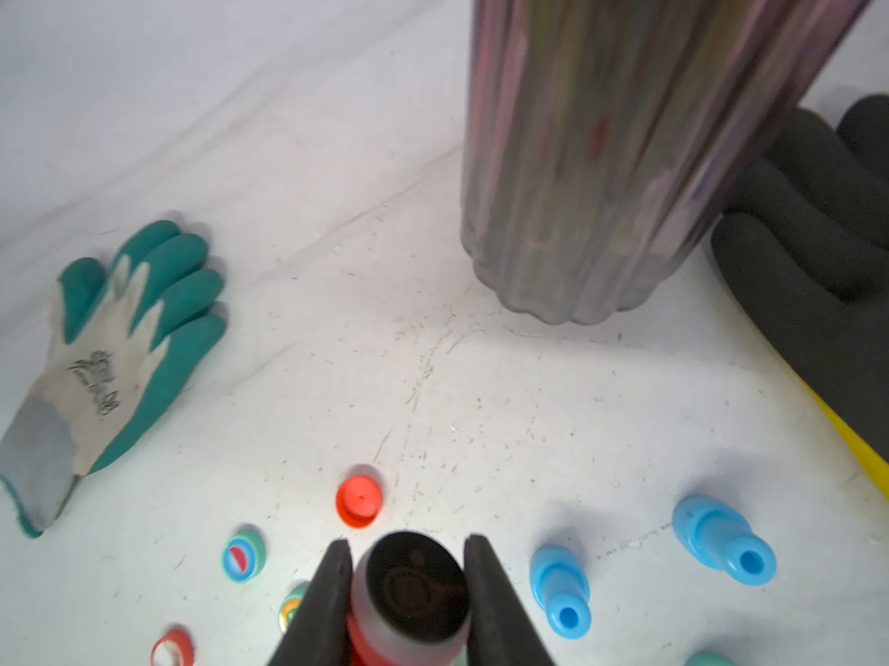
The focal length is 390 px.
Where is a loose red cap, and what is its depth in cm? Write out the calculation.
Position in the image: (358, 501)
Edge pixels: (343, 522), (374, 480)
Size in pixels = √((374 − 343)² + (522 − 480)²) = 52 px
True size ≈ 2.9 cm
Distance from the camera = focal length × true size / size in pixels = 390 × 2.9 / 52 = 21.8 cm
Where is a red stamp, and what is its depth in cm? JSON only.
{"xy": [409, 624], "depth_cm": 7.1}
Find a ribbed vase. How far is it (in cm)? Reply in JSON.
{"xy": [607, 179], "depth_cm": 9.1}
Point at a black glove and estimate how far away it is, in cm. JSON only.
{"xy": [848, 270], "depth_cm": 16.0}
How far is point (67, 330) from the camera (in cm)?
27.7
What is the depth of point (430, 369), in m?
0.223
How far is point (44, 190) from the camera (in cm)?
31.9
